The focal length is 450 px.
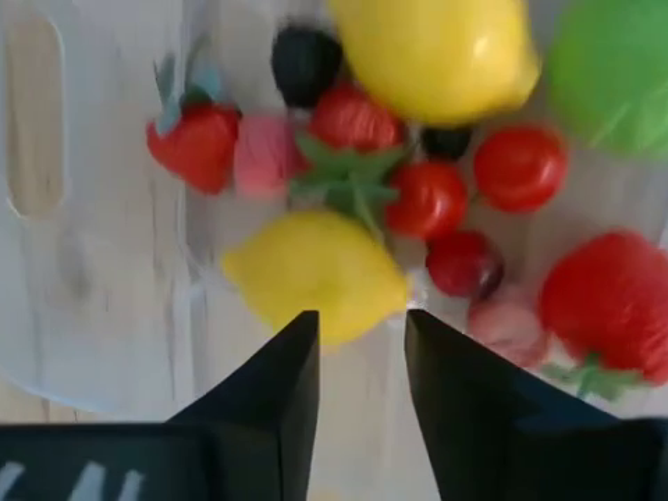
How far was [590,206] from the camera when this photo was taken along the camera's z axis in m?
0.14

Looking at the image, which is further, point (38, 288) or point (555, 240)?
point (38, 288)

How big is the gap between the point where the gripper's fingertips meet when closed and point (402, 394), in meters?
0.08

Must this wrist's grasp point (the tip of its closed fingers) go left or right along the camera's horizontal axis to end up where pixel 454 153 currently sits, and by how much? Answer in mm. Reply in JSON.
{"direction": "right", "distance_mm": 29}

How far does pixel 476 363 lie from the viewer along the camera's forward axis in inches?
2.99

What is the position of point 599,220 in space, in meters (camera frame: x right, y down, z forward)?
(0.084, -0.009, 0.144)

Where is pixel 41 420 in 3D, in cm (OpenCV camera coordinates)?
(-15.7, 9.1, 23.6)

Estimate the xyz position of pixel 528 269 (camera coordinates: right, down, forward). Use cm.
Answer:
(6.5, 0.6, 15.2)

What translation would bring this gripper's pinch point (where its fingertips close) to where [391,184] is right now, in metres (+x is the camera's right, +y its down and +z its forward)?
(0.009, -0.039, 0.028)

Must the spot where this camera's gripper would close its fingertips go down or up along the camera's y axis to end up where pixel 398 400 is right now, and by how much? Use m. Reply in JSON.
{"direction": "down", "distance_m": 0.039}

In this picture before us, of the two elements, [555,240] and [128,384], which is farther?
[128,384]

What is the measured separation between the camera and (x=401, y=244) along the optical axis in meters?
0.16

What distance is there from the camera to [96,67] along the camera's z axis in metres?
0.18

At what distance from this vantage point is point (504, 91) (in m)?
0.12

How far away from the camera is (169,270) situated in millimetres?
192

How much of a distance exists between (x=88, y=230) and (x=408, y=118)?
15.1 cm

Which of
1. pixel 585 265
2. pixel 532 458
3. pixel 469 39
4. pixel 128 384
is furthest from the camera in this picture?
pixel 128 384

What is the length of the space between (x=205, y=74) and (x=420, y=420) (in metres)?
0.14

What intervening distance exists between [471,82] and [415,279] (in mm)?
69

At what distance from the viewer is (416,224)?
13.6cm

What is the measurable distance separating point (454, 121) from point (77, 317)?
0.19m

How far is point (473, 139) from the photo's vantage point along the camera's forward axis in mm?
143

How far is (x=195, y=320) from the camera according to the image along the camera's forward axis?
194 mm

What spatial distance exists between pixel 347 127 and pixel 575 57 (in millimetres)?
60

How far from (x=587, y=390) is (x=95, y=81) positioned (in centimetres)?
21.1

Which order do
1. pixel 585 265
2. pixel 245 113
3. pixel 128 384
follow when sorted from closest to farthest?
pixel 585 265 → pixel 245 113 → pixel 128 384

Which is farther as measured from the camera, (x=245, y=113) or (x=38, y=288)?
(x=38, y=288)
